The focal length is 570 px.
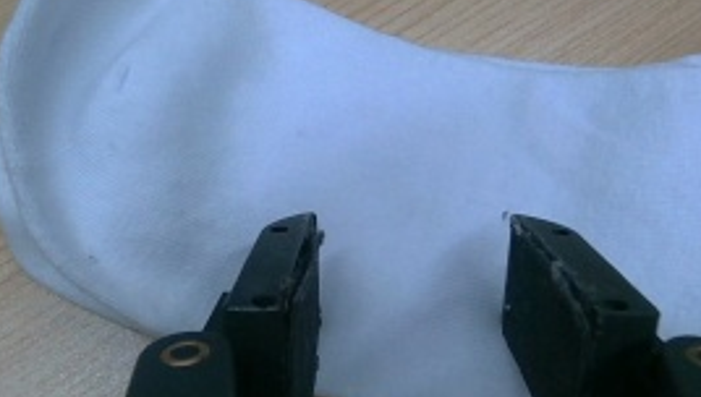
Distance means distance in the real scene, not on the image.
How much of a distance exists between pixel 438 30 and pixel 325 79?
43 millimetres

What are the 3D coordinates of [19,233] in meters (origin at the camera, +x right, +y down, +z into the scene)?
(-0.063, 0.007, 0.108)

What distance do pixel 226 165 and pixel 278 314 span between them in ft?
0.152

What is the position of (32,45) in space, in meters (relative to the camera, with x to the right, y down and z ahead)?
(-0.057, -0.027, 0.104)

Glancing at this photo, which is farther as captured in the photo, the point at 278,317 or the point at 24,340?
the point at 24,340

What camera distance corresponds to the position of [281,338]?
6.9 centimetres

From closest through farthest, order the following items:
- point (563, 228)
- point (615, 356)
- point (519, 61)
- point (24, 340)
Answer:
point (615, 356), point (563, 228), point (24, 340), point (519, 61)

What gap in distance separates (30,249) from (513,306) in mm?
90

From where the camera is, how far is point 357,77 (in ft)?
0.393

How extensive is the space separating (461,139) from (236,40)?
0.051 meters

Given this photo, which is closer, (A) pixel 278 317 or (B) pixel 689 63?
(A) pixel 278 317

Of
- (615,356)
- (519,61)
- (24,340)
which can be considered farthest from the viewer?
(519,61)

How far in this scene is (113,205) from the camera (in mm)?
101

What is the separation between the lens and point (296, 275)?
7.9 cm

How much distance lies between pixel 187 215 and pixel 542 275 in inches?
2.40

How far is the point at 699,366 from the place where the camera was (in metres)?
0.062

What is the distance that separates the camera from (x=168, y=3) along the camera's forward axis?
0.121 metres

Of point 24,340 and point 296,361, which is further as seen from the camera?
point 24,340

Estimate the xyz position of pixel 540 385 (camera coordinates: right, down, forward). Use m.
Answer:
(0.027, 0.027, 0.079)

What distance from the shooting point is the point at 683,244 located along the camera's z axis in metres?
0.098

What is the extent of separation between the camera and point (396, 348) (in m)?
0.092

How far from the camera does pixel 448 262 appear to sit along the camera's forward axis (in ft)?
0.324
